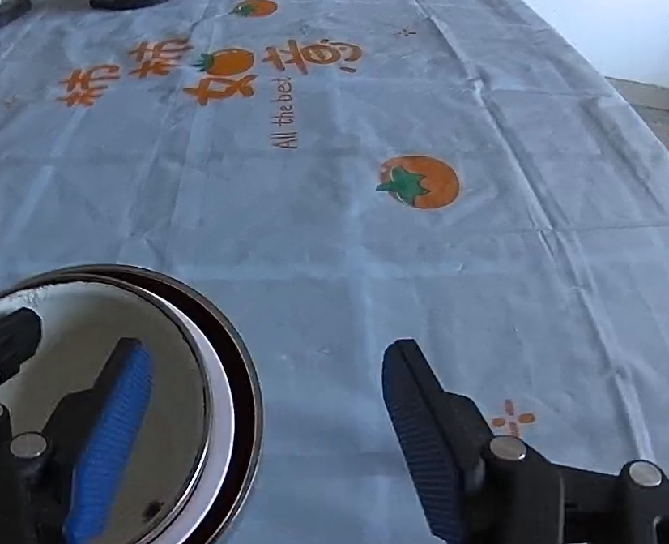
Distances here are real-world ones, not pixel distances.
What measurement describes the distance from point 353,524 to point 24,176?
311 mm

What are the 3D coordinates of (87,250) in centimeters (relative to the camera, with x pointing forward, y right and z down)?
(26.3, -14.2, -1.0)

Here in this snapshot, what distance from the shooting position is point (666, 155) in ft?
1.177

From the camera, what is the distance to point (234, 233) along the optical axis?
278 millimetres

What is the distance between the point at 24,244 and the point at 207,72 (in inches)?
8.98

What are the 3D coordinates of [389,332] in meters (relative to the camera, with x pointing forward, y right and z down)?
(0.241, 0.027, 0.030)

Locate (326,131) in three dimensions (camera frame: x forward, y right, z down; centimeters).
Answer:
(34.6, -0.4, -10.0)

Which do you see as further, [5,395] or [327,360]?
[327,360]

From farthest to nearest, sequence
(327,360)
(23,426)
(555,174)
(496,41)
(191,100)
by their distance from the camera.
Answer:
(496,41)
(191,100)
(555,174)
(327,360)
(23,426)

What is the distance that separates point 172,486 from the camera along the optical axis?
0.422 feet

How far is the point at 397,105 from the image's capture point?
375 millimetres

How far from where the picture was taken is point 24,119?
0.351 meters

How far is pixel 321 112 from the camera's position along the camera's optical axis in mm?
364

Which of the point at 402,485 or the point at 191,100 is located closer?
the point at 402,485

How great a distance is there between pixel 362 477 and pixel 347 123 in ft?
0.823

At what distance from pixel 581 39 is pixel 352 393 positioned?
2.246 metres

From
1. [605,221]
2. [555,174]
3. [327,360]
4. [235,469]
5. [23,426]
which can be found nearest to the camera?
[235,469]

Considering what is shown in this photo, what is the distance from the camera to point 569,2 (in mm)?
1725

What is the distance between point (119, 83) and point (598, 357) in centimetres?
42.2

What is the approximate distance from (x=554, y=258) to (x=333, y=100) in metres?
0.208

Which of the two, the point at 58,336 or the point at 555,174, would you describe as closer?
the point at 58,336

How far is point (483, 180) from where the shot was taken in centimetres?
32.0

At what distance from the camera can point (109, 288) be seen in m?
0.170
